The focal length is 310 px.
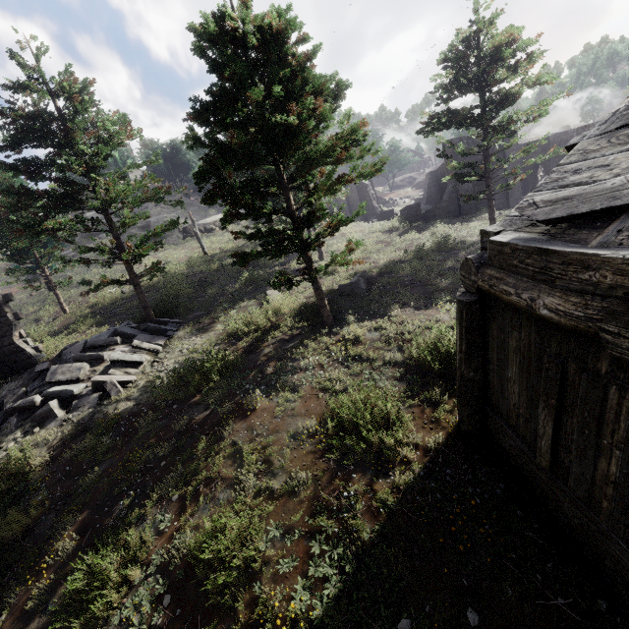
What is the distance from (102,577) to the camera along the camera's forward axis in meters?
4.71

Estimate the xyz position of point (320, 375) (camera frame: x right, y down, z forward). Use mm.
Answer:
(169, 1622, 8305)

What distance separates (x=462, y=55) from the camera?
51.4 ft

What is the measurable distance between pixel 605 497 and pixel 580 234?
2.73 metres

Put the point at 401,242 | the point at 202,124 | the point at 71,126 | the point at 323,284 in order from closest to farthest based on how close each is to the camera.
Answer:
the point at 202,124, the point at 71,126, the point at 323,284, the point at 401,242

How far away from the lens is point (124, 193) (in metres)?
12.6

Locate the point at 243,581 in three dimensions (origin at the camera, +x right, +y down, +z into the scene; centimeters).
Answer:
(-100, 375, 441)

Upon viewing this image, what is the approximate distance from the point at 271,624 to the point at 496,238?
18.8ft

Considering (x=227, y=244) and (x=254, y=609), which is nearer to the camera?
(x=254, y=609)

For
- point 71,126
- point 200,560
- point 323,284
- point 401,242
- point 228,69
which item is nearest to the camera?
point 200,560

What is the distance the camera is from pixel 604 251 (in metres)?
2.77

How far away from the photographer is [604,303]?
2756 millimetres

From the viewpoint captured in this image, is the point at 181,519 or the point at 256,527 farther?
the point at 181,519

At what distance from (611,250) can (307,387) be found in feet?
21.0

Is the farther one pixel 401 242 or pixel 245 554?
pixel 401 242

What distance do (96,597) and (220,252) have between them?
1134 inches

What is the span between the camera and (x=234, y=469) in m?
6.18

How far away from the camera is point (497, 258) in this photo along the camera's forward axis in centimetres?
418

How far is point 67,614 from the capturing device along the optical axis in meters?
4.54

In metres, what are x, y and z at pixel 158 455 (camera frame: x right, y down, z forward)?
(-3.56, 3.22, 7.19)

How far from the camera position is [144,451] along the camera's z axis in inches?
287

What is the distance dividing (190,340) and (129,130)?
8858 mm

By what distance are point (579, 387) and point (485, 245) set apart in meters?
2.24
